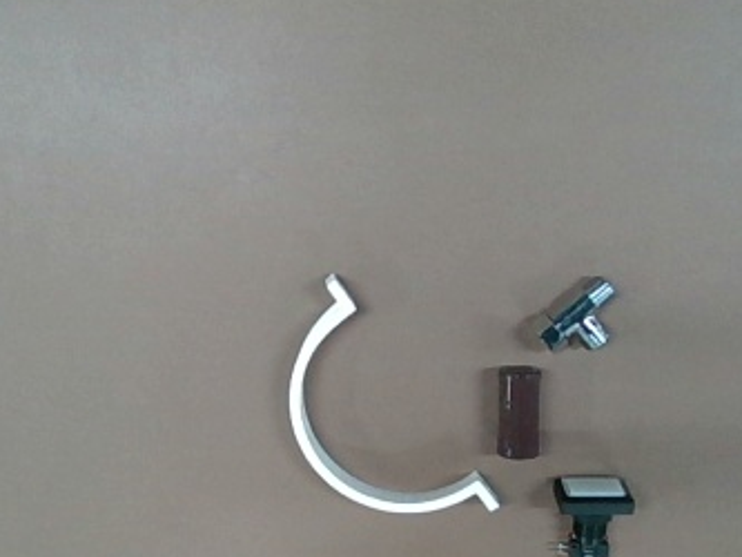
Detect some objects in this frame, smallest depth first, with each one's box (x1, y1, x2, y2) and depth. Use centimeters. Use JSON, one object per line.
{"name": "brown cylinder", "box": [497, 365, 541, 459], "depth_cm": 59.4}
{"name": "white curved plastic piece", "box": [290, 274, 499, 515], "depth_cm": 61.2}

